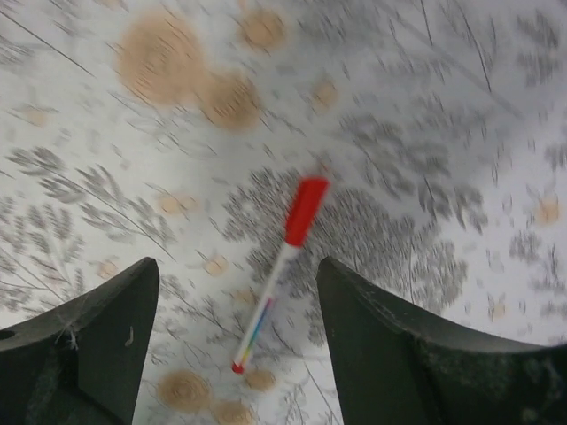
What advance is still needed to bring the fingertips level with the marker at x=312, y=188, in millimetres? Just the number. 67
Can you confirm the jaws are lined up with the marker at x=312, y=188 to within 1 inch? no
